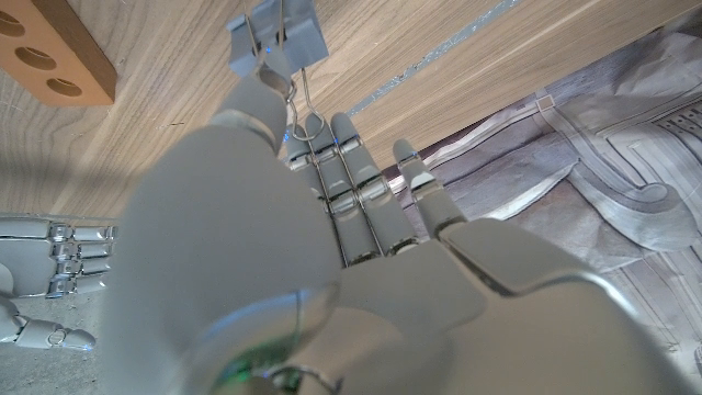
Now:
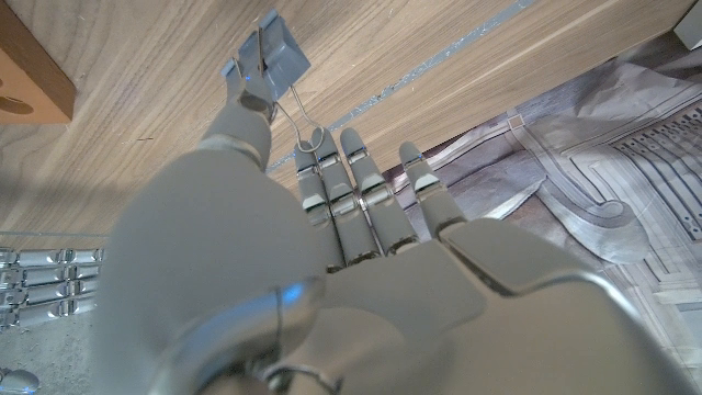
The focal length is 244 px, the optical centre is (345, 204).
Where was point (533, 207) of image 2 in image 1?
[563, 193]
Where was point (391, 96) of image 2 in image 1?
[413, 76]
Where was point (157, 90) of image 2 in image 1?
[188, 73]
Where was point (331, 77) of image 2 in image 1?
[354, 57]
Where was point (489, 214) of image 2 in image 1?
[513, 201]
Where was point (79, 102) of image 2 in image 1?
[119, 86]
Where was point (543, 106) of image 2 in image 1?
[576, 85]
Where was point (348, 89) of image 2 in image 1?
[370, 69]
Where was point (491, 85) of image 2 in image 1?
[520, 62]
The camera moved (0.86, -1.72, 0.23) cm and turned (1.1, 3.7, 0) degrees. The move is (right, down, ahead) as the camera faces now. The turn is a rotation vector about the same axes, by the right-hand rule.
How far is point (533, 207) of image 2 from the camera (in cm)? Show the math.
Same point in image 1: (563, 193)
Lens distortion: small
Corrected for the turn = (563, 193) rotated by (-1.1, -3.7, 0) degrees = (536, 198)
Disparity in y = 198 − 207 = -9 px, too small to triangulate
Estimated depth ≈ 48.3 cm
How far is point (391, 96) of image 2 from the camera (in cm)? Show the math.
Same point in image 1: (413, 76)
Lens distortion: small, but non-square pixels can throw off triangulation
Estimated depth ≈ 36.9 cm
